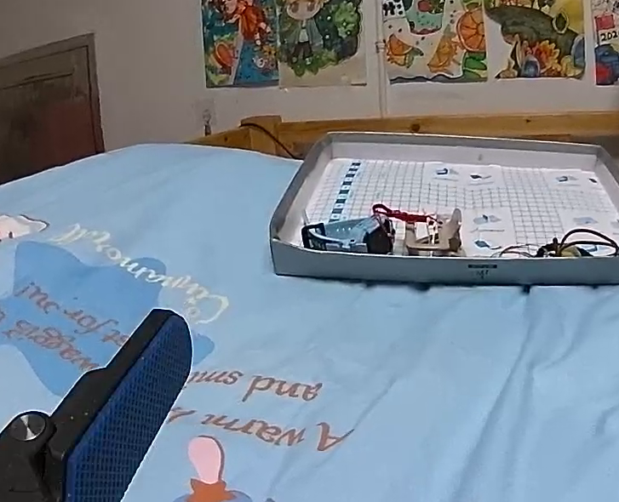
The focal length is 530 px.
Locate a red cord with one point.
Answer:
(394, 213)

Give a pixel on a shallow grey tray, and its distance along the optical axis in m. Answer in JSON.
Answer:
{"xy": [462, 273], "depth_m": 0.420}

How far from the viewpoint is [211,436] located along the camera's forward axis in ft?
0.899

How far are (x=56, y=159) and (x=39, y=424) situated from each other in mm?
2046

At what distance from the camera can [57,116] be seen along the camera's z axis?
1.786 meters

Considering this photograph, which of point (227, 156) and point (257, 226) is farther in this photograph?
point (227, 156)

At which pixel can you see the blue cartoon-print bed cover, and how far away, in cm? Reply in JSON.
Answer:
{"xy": [488, 443], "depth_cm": 24.3}

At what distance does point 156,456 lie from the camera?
256 mm

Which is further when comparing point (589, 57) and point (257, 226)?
point (589, 57)

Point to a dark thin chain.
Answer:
[573,248]

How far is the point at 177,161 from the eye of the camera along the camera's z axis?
2.103ft

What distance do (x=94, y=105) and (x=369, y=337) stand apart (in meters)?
1.649

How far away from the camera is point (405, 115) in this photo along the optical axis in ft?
4.352

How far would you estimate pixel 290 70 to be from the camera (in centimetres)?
139.7

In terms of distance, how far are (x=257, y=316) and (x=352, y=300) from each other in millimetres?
78

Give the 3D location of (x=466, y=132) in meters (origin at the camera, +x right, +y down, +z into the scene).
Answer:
(0.388, -0.293, 1.240)

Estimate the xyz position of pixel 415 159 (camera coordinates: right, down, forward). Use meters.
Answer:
(0.131, -0.113, 0.636)

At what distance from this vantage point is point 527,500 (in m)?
0.197

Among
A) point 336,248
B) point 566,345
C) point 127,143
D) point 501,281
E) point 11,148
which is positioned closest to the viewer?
point 566,345

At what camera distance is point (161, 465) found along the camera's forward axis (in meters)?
0.248

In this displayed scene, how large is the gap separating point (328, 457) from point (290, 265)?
232 millimetres
